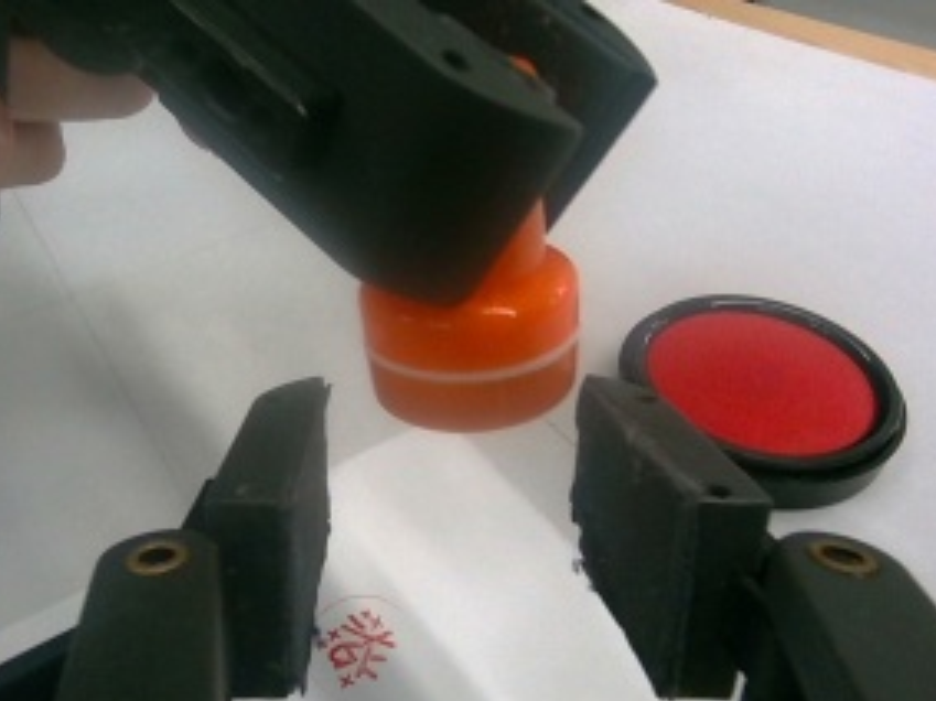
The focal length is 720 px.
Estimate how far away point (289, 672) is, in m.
0.077
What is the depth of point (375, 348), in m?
0.084
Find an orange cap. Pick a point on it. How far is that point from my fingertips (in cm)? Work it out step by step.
Where the fingertips would meet: at (445, 451), depth ≈ 11.2 cm
Orange cap: at (471, 358), depth ≈ 7.9 cm
Forward = object depth - fingertip depth = 7.9 - 11.2 = -3.3 cm
Right of the fingertips ≈ 0.0 cm
Down from the fingertips ≈ -1.3 cm
Total distance = sqrt(forward^2 + right^2 + down^2) = sqrt((-3.3)^2 + 0.0^2 + (-1.3)^2) = 3.5 cm
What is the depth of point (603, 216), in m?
0.265
